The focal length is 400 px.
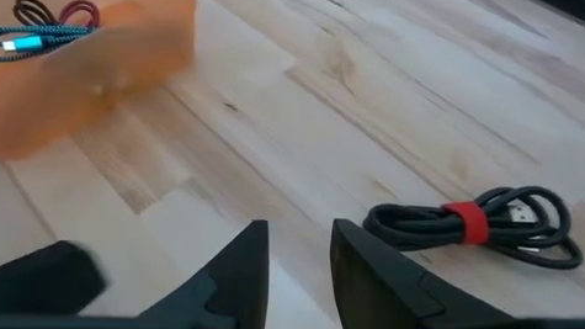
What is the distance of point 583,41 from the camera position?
14.55 inches

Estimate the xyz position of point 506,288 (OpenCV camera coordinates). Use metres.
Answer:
(0.125, 0.073, 0.243)

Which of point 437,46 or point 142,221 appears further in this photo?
point 437,46

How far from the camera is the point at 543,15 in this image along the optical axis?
38.6cm

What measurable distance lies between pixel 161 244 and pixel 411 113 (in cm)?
20.3

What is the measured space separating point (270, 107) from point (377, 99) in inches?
3.28

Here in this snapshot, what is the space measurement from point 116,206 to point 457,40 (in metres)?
0.309

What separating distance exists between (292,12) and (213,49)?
8.4 centimetres

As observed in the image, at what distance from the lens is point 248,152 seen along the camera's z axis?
28.1 centimetres

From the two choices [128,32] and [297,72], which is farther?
[297,72]

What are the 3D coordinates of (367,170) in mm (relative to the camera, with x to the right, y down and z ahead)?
(51, 4, 280)

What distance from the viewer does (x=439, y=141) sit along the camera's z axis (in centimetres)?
29.8

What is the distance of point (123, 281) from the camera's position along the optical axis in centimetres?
22.5

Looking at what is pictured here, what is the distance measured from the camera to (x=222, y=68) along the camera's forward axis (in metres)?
0.323

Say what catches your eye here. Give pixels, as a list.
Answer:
- red tie (476, 227)
- teal-blue cable (30, 38)

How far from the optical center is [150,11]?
257 mm

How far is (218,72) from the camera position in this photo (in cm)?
32.0

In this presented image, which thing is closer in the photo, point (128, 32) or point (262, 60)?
point (128, 32)
